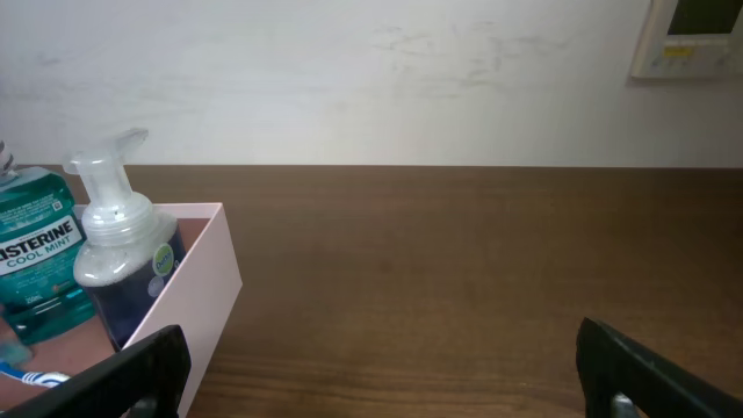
Robot self-check: advance 30 cm in gripper direction; still short of the pump bottle at x=122, y=251?
(A) Yes
(B) No

(B) No

How far must I push the gripper forward so the fingertips line up with the mouthwash bottle at x=42, y=261?
(A) 9 cm
(B) 18 cm
(C) 5 cm

(B) 18 cm

Should you shift left or right to be lined up with the pump bottle at x=122, y=251?
(A) left
(B) right

(A) left

